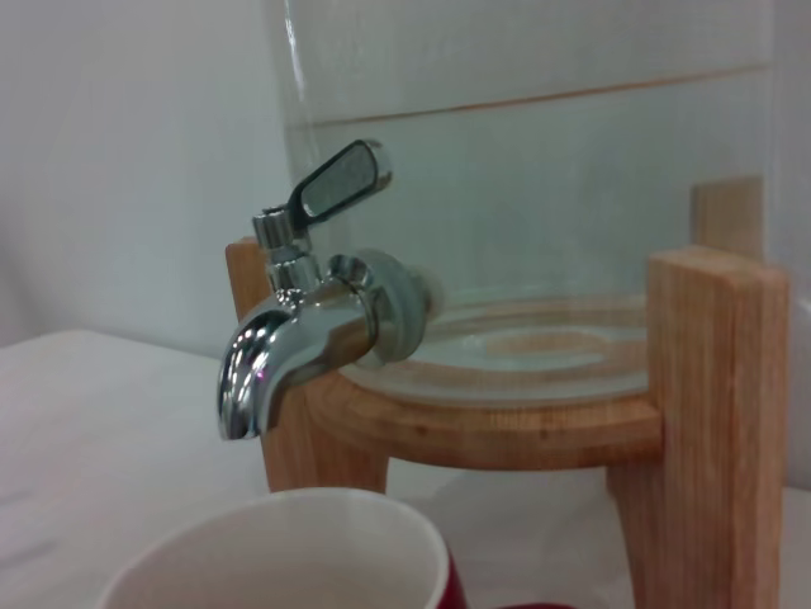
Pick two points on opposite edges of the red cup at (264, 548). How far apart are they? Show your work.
True size ≈ 7.5 cm
Edges: (152, 548), (446, 548)
Apparent size = 446 - 152 = 294 px
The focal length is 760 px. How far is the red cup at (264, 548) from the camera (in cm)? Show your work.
Depth = focal length · true size / apparent size = 760 · 7.5 / 294 = 19.4 cm
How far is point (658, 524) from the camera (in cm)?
20.9
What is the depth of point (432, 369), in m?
0.221
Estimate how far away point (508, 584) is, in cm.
30.4
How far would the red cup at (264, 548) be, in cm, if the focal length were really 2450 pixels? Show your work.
Depth = focal length · true size / apparent size = 2450 · 7.5 / 294 = 62.5 cm
